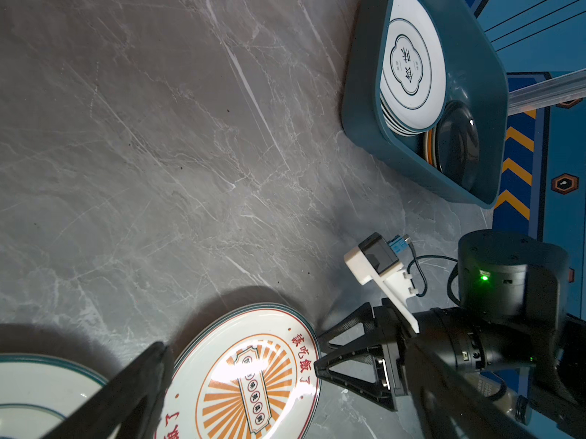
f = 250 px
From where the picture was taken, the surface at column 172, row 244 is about 22 centimetres away.
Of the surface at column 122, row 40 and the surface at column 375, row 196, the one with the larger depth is the surface at column 375, row 196.
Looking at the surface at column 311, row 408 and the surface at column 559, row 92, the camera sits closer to the surface at column 311, row 408.
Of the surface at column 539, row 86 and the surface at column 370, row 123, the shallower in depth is the surface at column 370, row 123.
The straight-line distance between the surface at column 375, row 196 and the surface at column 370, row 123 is 12 centimetres.
